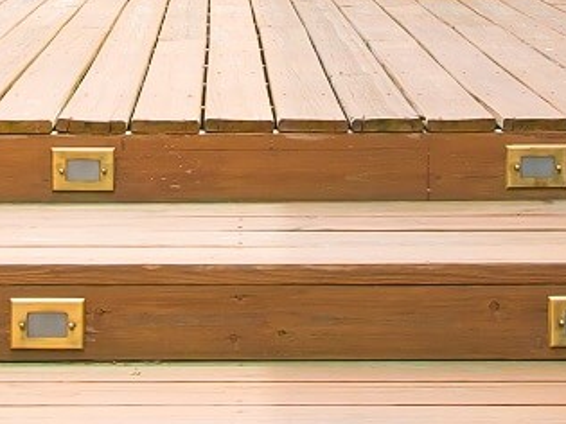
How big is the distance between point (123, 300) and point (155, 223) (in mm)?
299

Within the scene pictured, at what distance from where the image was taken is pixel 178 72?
4261mm

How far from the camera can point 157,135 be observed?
11.4 feet

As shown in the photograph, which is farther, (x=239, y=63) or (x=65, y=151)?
(x=239, y=63)

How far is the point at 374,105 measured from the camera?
145 inches

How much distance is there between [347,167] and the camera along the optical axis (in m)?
3.49

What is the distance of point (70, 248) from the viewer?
124 inches

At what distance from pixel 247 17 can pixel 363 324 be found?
2984mm

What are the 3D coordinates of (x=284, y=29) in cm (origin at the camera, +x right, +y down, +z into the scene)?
(0, -48, 547)

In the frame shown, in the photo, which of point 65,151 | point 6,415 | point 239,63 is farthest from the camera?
point 239,63

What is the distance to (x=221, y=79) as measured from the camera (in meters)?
4.13

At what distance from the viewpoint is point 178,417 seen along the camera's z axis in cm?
278

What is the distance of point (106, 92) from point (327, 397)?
1152 mm

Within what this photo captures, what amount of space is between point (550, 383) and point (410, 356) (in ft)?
0.76

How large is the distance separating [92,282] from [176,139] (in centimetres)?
50

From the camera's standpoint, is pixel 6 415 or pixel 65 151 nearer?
pixel 6 415

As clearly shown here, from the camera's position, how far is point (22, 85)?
400cm

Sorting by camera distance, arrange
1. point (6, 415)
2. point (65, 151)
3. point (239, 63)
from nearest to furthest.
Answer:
point (6, 415), point (65, 151), point (239, 63)

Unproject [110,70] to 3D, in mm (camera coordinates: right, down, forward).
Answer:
(-362, -295, 4292)

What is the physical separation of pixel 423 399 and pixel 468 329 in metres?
0.24

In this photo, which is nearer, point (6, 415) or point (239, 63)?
point (6, 415)

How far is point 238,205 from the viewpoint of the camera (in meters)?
3.47

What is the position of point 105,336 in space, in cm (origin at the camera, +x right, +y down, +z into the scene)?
(-27, 19, 307)
